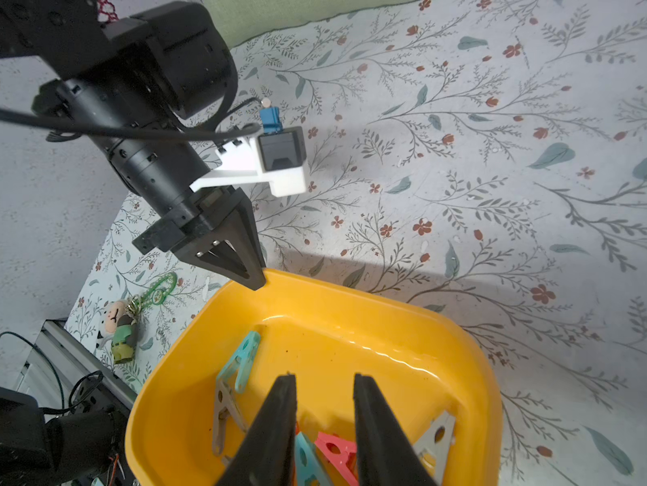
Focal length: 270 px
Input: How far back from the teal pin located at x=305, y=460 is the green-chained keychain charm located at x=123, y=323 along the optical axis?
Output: 16.0 cm
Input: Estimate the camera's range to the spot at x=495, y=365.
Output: 21.3 cm
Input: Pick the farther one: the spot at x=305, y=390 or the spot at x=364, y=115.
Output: the spot at x=364, y=115
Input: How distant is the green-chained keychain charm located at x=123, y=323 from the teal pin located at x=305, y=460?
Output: 32.1 cm
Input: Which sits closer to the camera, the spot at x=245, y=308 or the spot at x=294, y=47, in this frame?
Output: the spot at x=245, y=308
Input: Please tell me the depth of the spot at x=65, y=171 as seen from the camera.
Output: 50.0 cm
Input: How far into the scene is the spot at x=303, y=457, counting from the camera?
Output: 23.2 cm
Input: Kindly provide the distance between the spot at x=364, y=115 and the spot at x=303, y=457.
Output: 34.6 cm
